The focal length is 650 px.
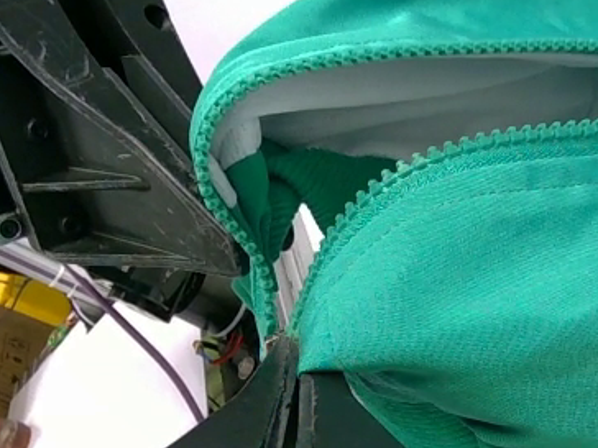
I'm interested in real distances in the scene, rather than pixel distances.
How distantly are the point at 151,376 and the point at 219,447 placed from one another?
633mm

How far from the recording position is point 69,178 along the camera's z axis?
0.650ft

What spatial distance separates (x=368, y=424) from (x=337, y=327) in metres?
0.04

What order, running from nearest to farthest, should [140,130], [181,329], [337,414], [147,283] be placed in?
[337,414] < [140,130] < [147,283] < [181,329]

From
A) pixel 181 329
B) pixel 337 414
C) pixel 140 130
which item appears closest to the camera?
pixel 337 414

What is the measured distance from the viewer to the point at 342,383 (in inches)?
4.38

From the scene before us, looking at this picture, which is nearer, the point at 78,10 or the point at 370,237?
the point at 370,237

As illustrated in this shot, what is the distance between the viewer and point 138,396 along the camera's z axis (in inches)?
26.91

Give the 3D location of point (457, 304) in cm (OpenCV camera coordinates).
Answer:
(3.4, 1.7, 13.4)

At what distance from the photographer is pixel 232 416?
0.09m

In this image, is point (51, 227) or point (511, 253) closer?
point (511, 253)

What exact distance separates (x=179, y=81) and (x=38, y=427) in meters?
0.82

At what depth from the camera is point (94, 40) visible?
0.20m

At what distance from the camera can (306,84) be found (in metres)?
0.16

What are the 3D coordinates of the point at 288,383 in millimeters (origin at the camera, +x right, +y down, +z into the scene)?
(-2, 28, 111)

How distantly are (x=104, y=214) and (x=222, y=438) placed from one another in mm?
129

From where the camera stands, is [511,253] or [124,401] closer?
[511,253]

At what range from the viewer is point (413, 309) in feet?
0.43

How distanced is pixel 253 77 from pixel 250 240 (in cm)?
3.9

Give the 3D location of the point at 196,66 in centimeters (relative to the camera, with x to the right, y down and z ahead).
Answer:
(-12.1, -18.6, 79.1)

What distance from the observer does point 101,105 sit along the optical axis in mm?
174

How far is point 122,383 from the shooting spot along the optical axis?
0.73 meters
